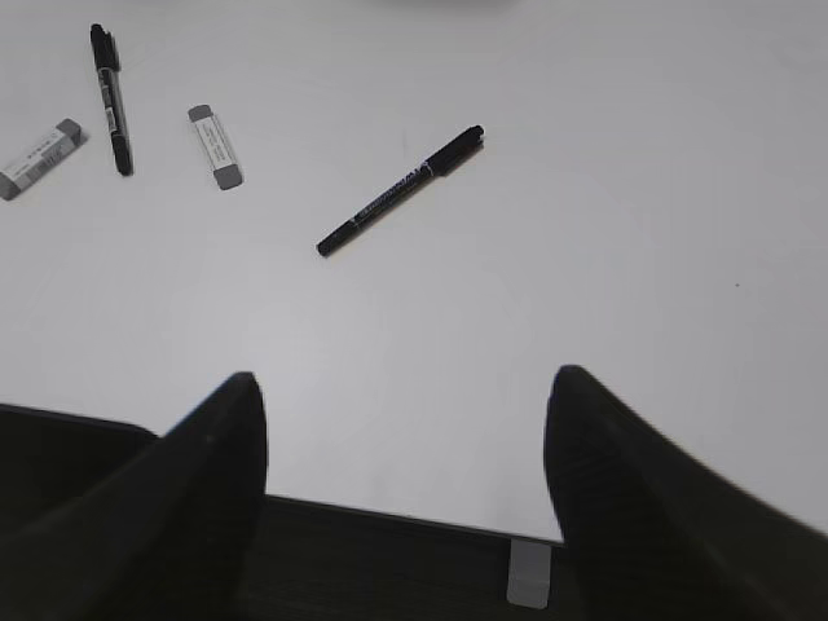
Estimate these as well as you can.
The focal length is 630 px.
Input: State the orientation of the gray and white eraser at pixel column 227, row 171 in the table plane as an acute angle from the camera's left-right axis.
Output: 64°
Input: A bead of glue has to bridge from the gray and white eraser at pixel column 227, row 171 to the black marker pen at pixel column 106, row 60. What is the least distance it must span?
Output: 3.9 cm
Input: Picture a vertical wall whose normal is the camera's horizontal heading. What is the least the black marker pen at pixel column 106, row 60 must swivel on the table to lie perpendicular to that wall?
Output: 20°
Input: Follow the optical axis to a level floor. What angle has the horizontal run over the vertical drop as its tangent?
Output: 26°
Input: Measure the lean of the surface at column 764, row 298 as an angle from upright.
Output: 90°
